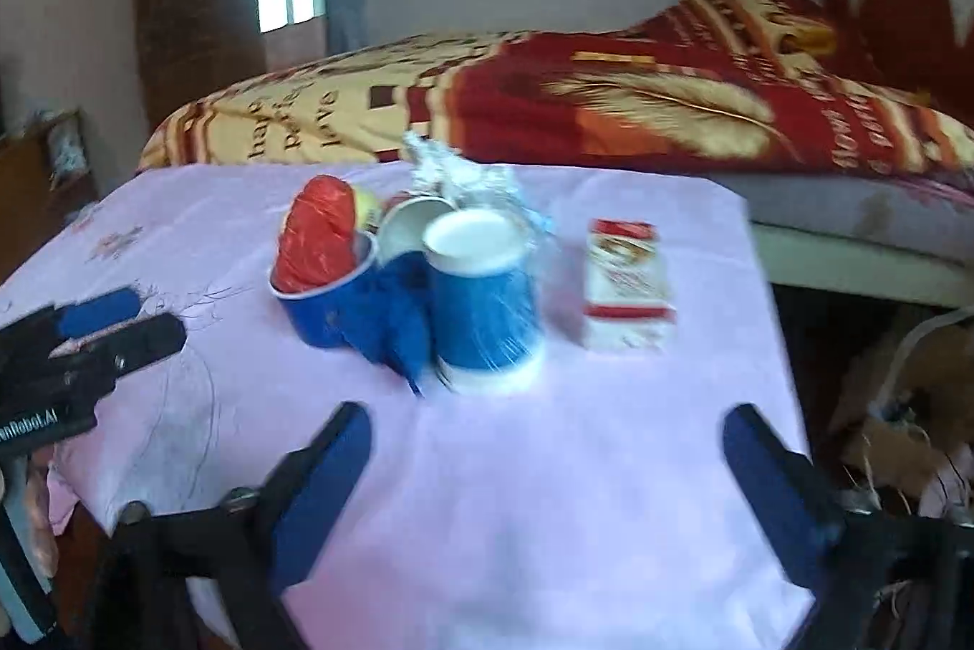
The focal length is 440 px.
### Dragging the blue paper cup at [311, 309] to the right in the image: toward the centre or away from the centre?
Toward the centre

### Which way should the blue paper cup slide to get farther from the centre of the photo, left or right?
Left

